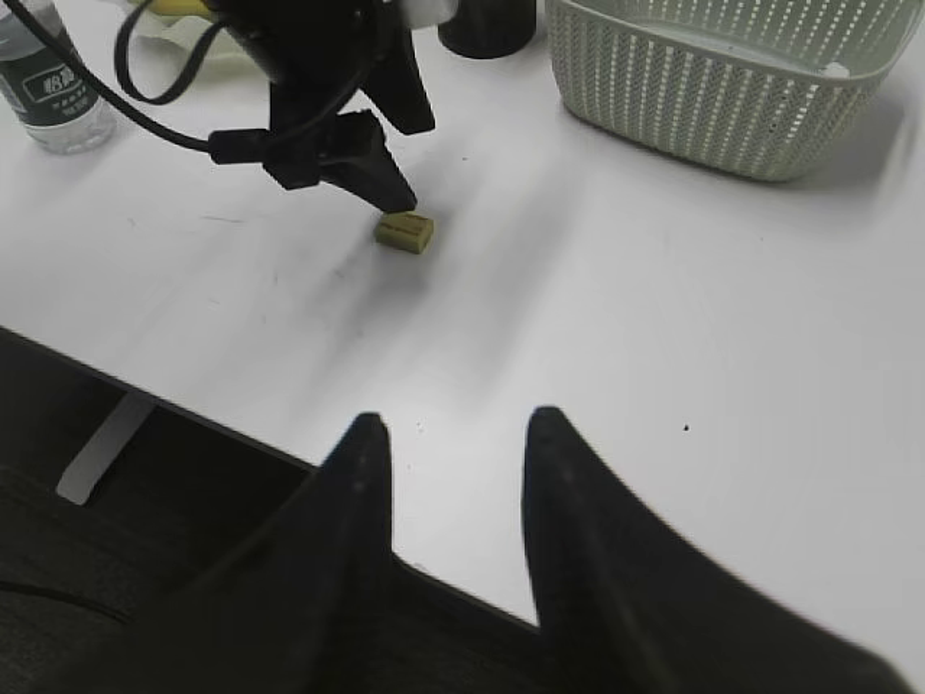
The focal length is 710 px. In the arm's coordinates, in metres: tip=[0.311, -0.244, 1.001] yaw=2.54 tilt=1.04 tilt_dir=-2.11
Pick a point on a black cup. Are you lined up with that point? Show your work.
Black cup: at (484, 28)
Spot straight below the gripper: (512, 678)
Offset right in the image ≈ 0.007 m (as if seen from straight overhead; perspective puts the point's pixel left of the landing spot)
Offset up in the image ≈ 0.410 m
Image right, in the arm's axes = (cos(yaw), sin(yaw)) = (cos(2.54), sin(2.54)) = (-0.824, 0.566)
Image up, in the arm's axes = (-sin(yaw), cos(yaw)) = (-0.566, -0.824)
Move = offset right × image right + offset up × image up = 0.007 × (-0.824, 0.566) + 0.410 × (-0.566, -0.824) = (-0.238, -0.334) m
Target = tip + move = (0.311, -0.244) + (-0.238, -0.334) = (0.073, -0.578) m
Length of the move = √((-0.238)² + (-0.334)²) = 0.410 m
Lined up (within 0.02 m)? 0.410 ≥ 0.02, so no
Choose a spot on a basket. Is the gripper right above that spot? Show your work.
Basket: at (695, 71)
Spot straight below the gripper: (512, 678)
Offset right in the image ≈ 0.119 m
Offset up in the image ≈ 0.282 m
Image right, in the arm's axes = (cos(yaw), sin(yaw)) = (cos(2.54), sin(2.54)) = (-0.824, 0.566)
Image up, in the arm's axes = (-sin(yaw), cos(yaw)) = (-0.566, -0.824)
Move = offset right × image right + offset up × image up = 0.119 × (-0.824, 0.566) + 0.282 × (-0.566, -0.824) = (-0.258, -0.165) m
Target = tip + move = (0.311, -0.244) + (-0.258, -0.165) = (0.053, -0.409) m
Length of the move = √((-0.258)² + (-0.165)²) = 0.306 m
Lined up (within 0.02 m)? 0.306 ≥ 0.02, so no
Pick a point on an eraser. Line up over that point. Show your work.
Eraser: at (408, 233)
Spot straight below the gripper: (512, 678)
Offset right in the image ≈ -0.046 m
Offset up in the image ≈ 0.235 m
Image right, in the arm's axes = (cos(yaw), sin(yaw)) = (cos(2.54), sin(2.54)) = (-0.824, 0.566)
Image up, in the arm's axes = (-sin(yaw), cos(yaw)) = (-0.566, -0.824)
Move = offset right × image right + offset up × image up = -0.046 × (-0.824, 0.566) + 0.235 × (-0.566, -0.824) = (-0.095, -0.220) m
Target = tip + move = (0.311, -0.244) + (-0.095, -0.220) = (0.216, -0.464) m
Length of the move = √((-0.095)² + (-0.220)²) = 0.240 m
Lined up before moving (within 0.02 m)? 0.240 ≥ 0.02, so no
